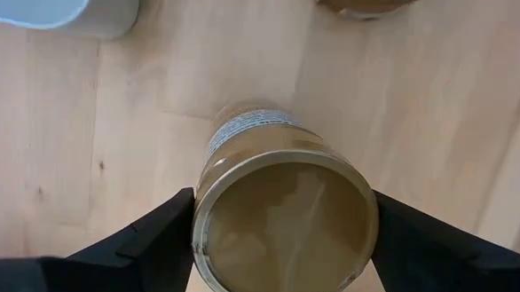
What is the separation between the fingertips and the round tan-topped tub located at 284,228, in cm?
The round tan-topped tub located at 284,228 is 2.4 cm away.

